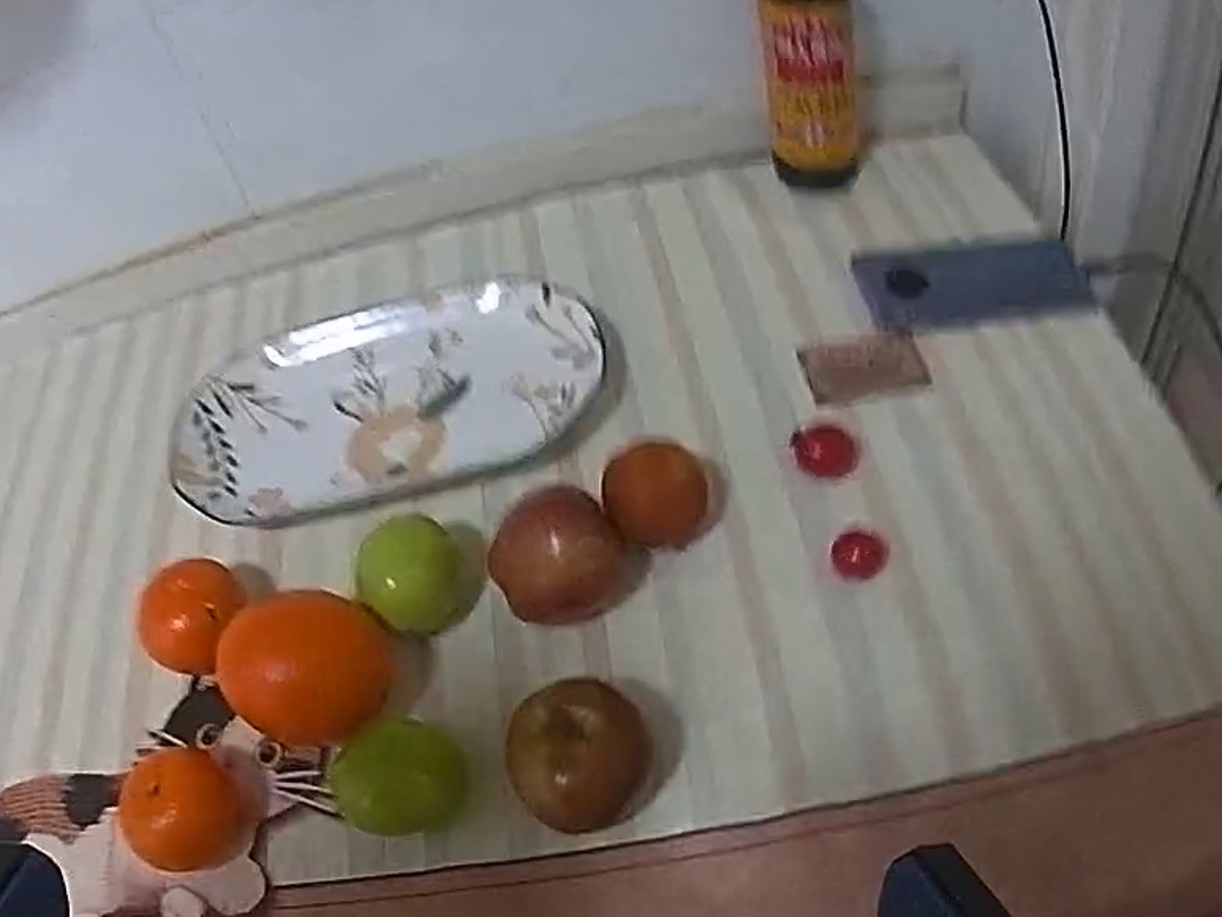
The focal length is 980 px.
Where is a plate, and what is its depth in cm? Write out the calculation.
Location: (448, 384)
Endpoints: (171, 460), (604, 343)
Apparent size = √((604 - 171)² + (460 - 343)²) = 449 px
Real size ≈ 28.0 cm
Distance from the camera = focal length × real size / apparent size = 980 × 28.0 / 449 = 61.1 cm
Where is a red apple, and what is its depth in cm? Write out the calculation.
Location: (554, 557)
Endpoints: (519, 501), (595, 616)
Apparent size = √((595 - 519)² + (616 - 501)²) = 138 px
Real size ≈ 6.5 cm
Distance from the camera = focal length × real size / apparent size = 980 × 6.5 / 138 = 46.2 cm
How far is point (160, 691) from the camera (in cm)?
53.7
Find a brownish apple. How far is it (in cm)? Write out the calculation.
Location: (579, 750)
Endpoints: (554, 683), (602, 827)
Apparent size = √((602 - 554)² + (827 - 683)²) = 152 px
Real size ≈ 6.5 cm
Distance from the camera = focal length × real size / apparent size = 980 × 6.5 / 152 = 41.9 cm
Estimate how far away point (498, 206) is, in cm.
69.4
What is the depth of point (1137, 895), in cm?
34.5
